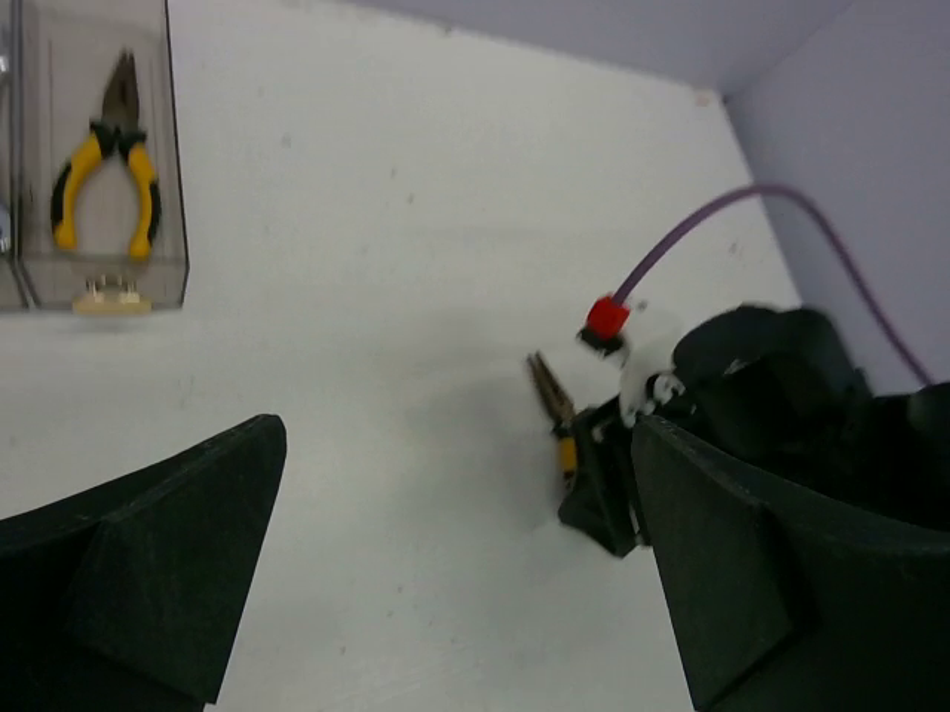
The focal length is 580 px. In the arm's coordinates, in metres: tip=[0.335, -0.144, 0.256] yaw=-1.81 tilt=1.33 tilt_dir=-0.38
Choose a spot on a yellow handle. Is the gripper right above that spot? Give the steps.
Yellow handle: at (86, 159)
Spot straight below the gripper: (270, 538)
Gap right in the image ≈ -0.149 m
Gap up in the image ≈ 0.226 m
Image right, in the arm's axes = (cos(yaw), sin(yaw)) = (cos(-1.81), sin(-1.81)) = (-0.237, -0.972)
Image up, in the arm's axes = (-sin(yaw), cos(yaw)) = (0.972, -0.237)
Move = gap right × image right + gap up × image up = -0.149 × (-0.237, -0.972) + 0.226 × (0.972, -0.237) = (0.255, 0.091) m
New position = tip + move = (0.335, -0.144) + (0.255, 0.091) = (0.590, -0.053) m
Length of the move = √(0.255² + 0.091²) = 0.271 m
Lined up (within 0.02 m)? 0.271 ≥ 0.02, so no
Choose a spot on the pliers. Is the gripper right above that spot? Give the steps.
Pliers: at (116, 132)
Spot straight below the gripper: (270, 538)
Gap right in the image ≈ -0.138 m
Gap up in the image ≈ 0.254 m
Image right, in the arm's axes = (cos(yaw), sin(yaw)) = (cos(-1.81), sin(-1.81)) = (-0.237, -0.972)
Image up, in the arm's axes = (-sin(yaw), cos(yaw)) = (0.972, -0.237)
Move = gap right × image right + gap up × image up = -0.138 × (-0.237, -0.972) + 0.254 × (0.972, -0.237) = (0.280, 0.074) m
New position = tip + move = (0.335, -0.144) + (0.280, 0.074) = (0.615, -0.070) m
Length of the move = √(0.280² + 0.074²) = 0.290 m
Lined up (within 0.02 m)? 0.290 ≥ 0.02, so no
